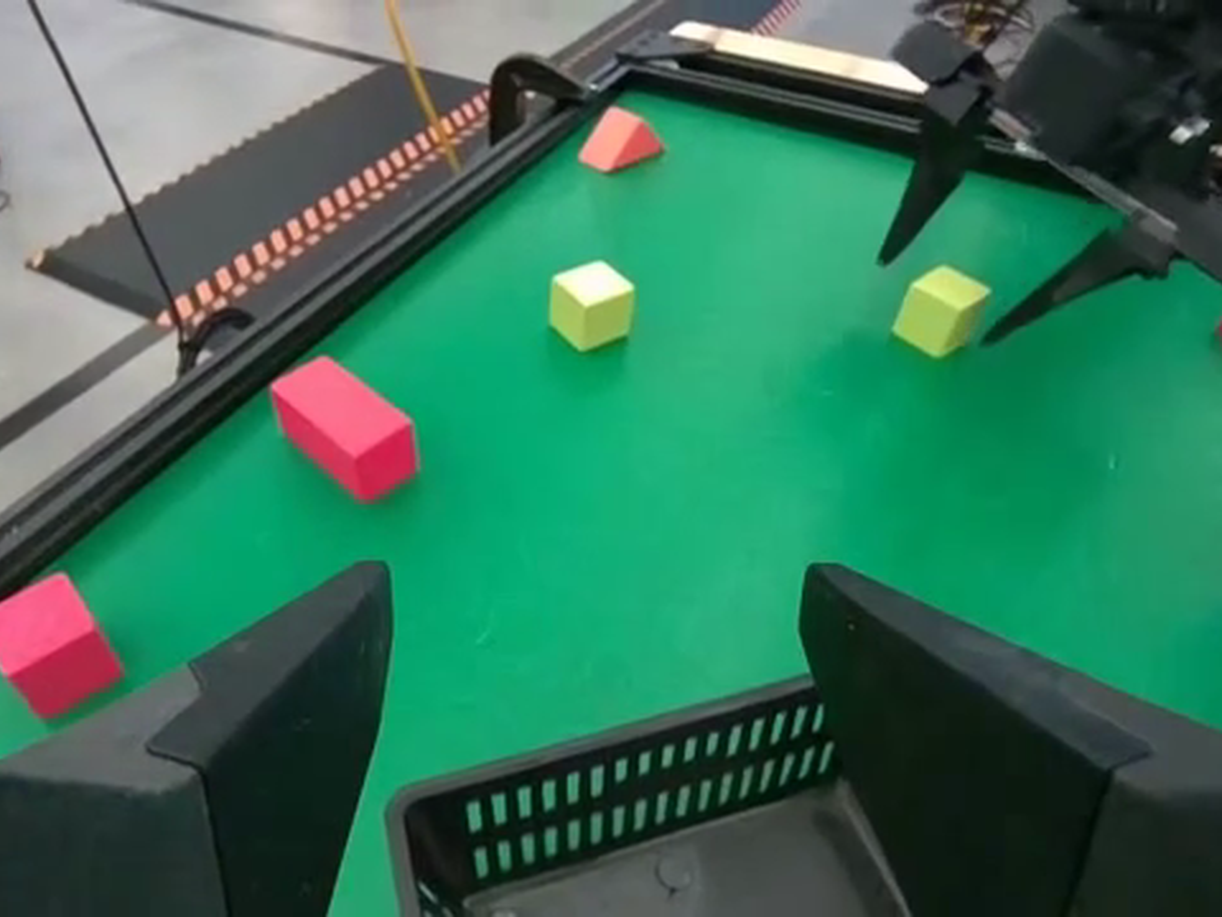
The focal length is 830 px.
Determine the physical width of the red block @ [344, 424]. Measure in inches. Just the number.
1.5
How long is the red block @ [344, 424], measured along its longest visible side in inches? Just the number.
2.7
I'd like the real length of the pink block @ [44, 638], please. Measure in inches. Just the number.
1.7
